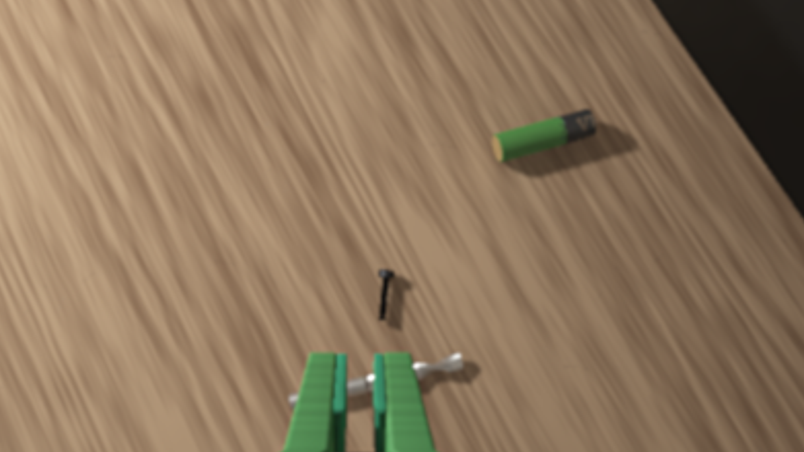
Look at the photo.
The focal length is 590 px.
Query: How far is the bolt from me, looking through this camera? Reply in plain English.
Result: The distance from the camera to the bolt is 411 mm.
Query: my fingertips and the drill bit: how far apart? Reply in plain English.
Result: Right now, the drill bit is 282 mm from the gripper tips.
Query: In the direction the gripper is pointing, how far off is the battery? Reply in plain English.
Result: In the gripper's forward direction, the gap from the tips to the battery measures 309 mm.
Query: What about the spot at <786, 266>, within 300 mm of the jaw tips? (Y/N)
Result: N
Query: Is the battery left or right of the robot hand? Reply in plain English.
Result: Relative to my fingers, the battery is on my right.
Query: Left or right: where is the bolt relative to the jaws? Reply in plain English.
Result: Relative to my fingers, the bolt is on my right.
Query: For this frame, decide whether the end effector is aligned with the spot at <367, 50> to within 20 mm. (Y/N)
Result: N
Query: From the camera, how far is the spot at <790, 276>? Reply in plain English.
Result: In this image, the depth of the spot at <790, 276> is roughly 413 mm.
